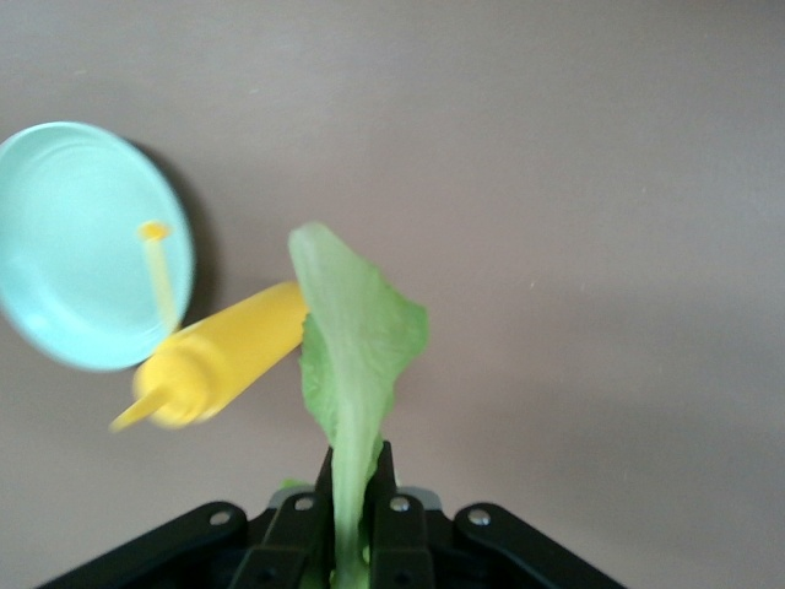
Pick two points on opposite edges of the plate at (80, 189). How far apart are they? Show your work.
Real size ≈ 19.7 cm
Edge pixels: (96, 128), (96, 369)
Size in the image = 369 - 128 = 241 px
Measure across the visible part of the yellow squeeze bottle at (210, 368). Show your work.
Real size ≈ 4.5 cm
Edge pixels: (190, 327), (228, 403)
Size in the image = sqrt((228 - 190)^2 + (403 - 327)^2) = 85 px
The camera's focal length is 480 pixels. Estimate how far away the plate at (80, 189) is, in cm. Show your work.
Depth = focal length * real size / size in the image = 480 * 19.7 / 241 = 39.2 cm
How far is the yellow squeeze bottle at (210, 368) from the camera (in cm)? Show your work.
Depth = focal length * real size / size in the image = 480 * 4.5 / 85 = 25.4 cm
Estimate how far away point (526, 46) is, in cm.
29.5
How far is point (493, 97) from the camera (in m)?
0.306
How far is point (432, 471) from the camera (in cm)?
38.1
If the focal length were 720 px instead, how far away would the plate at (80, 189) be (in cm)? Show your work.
Depth = focal length * real size / size in the image = 720 * 19.7 / 241 = 58.9 cm
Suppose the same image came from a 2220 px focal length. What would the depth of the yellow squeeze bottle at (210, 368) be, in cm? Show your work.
Depth = focal length * real size / size in the image = 2220 * 4.5 / 85 = 117.5 cm
